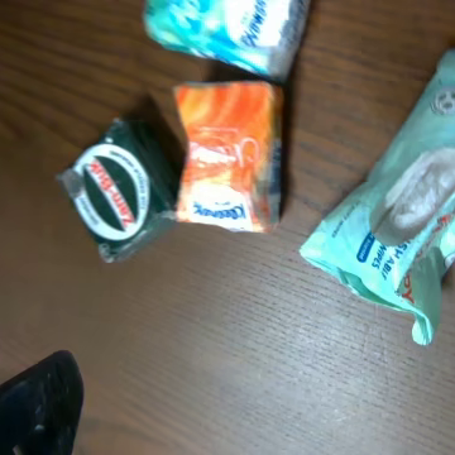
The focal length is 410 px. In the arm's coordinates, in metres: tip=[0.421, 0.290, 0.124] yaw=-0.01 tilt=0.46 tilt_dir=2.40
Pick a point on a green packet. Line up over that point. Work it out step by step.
Green packet: pixel (119, 182)
Where the gripper would land: (352, 277)
Gap right in the picture ≈ -0.131 m
Gap up in the picture ≈ 0.041 m
Picture right, in the arm's axes = (cos(yaw), sin(yaw)) = (cos(-0.01), sin(-0.01)) = (1.000, -0.010)
Picture up, in the arm's axes = (-sin(yaw), cos(yaw)) = (0.010, 1.000)
Move = gap right × picture right + gap up × picture up = -0.131 × (1.000, -0.010) + 0.041 × (0.010, 1.000) = (-0.131, 0.042) m
Target = tip + move = (0.421, 0.290) + (-0.131, 0.042) = (0.290, 0.332) m
Length of the move = √((-0.131)² + 0.042²) = 0.138 m
Lined up before moving (within 0.02 m)? 0.138 ≥ 0.02, so no
